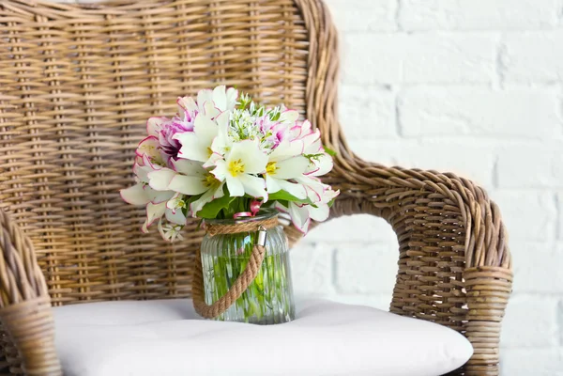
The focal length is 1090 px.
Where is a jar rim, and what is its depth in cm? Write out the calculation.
Location: (240, 220)
Edge pixels: (205, 222), (279, 212)
Size in the image = sqrt((279 - 205)^2 + (222 - 212)^2) = 75 px
Actual size: about 9.5 cm
Depth = focal length * actual size / size in the image = 1090 * 9.5 / 75 = 138.1 cm
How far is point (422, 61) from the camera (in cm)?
179.5
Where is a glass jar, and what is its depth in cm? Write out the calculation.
Location: (235, 262)
Edge pixels: (218, 219), (278, 322)
Size in the image = sqrt((278 - 218)^2 + (322 - 219)^2) = 119 px
Actual size: about 15.0 cm
Depth = focal length * actual size / size in the image = 1090 * 15.0 / 119 = 137.4 cm
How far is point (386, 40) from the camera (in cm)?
178.9
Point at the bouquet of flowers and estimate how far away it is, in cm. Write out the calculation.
Location: (230, 164)
Edge pixels: (134, 166), (331, 161)
Size in the image = sqrt((331 - 134)^2 + (166 - 161)^2) = 197 px
Actual size: about 24.3 cm
Depth = focal length * actual size / size in the image = 1090 * 24.3 / 197 = 134.5 cm
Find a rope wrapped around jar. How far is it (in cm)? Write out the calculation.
Location: (242, 277)
Edge pixels: (200, 315), (276, 215)
Size in the image = sqrt((276 - 200)^2 + (315 - 215)^2) = 126 px
Actual size: about 15.4 cm
Depth = focal length * actual size / size in the image = 1090 * 15.4 / 126 = 133.2 cm
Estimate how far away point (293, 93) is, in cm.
164.2
